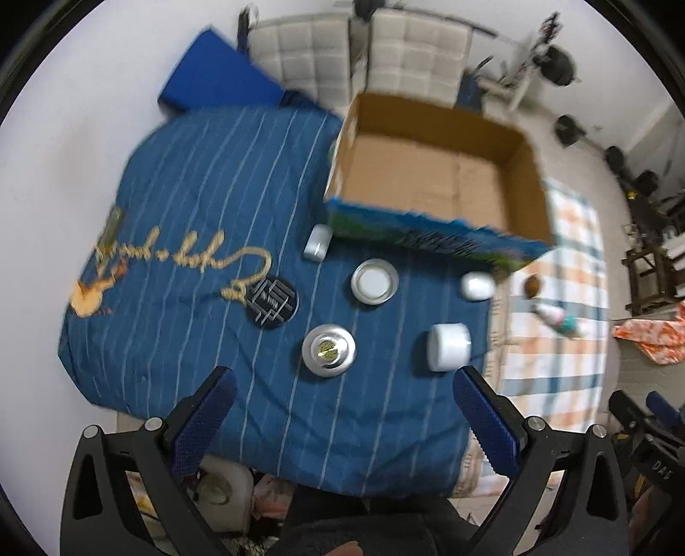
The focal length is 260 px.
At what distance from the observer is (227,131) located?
508mm

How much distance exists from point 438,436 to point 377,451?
10.1cm

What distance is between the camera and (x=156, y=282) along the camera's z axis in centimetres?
40.2

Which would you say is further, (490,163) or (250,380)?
(490,163)

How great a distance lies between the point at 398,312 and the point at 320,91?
0.929 metres

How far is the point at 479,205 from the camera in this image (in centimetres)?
46.0

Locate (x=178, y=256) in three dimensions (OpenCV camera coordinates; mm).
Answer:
(-312, -64, 423)

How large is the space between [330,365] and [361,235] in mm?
197

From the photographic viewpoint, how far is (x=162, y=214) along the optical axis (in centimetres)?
43.2

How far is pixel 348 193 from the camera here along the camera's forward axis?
47.5cm

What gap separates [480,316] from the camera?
41.3cm

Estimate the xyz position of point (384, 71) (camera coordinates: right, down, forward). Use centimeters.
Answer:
(16.8, -91.8, 80.7)

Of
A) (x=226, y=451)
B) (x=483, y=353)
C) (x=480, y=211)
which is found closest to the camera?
(x=226, y=451)

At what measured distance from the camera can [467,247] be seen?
370 millimetres

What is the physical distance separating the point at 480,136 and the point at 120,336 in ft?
2.644

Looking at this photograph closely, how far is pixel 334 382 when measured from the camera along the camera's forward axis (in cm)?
37.9

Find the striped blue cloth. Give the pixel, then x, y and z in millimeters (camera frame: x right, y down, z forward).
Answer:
(192, 192), at (-314, -203, 455)

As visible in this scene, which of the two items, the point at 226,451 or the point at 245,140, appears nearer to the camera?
the point at 226,451
